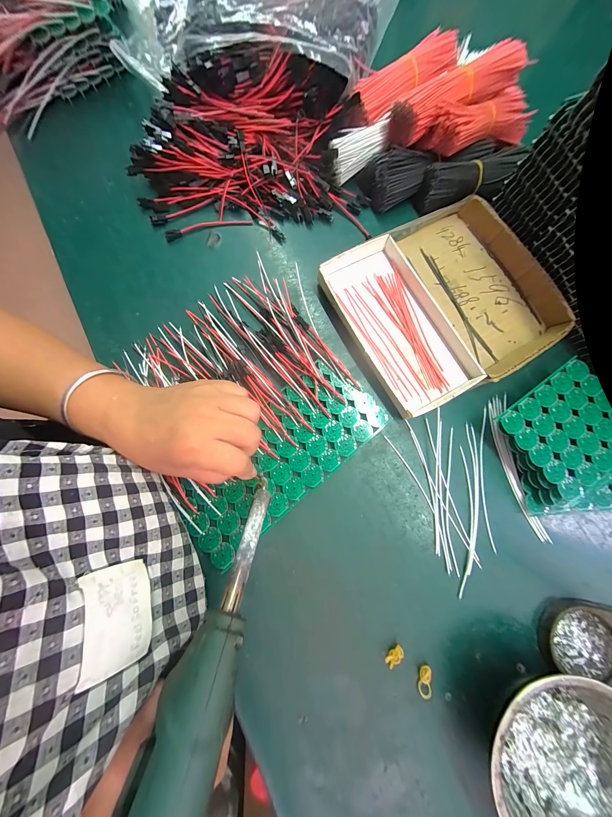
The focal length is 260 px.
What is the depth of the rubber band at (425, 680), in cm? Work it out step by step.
Edge pixels: (425, 664), (424, 700)
True span ≈ 3.2 cm
Apparent span = √((425 - 424)² + (700 - 664)²) = 36 px
Depth = focal length × true span / apparent span = 260 × 3.2 / 36 = 23.1 cm
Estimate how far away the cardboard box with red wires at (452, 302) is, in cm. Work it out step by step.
Edge pixels: (363, 357), (531, 253)
True span ≈ 21.5 cm
Apparent span = √((531 - 363)² + (357 - 253)²) = 198 px
Depth = focal length × true span / apparent span = 260 × 21.5 / 198 = 28.2 cm
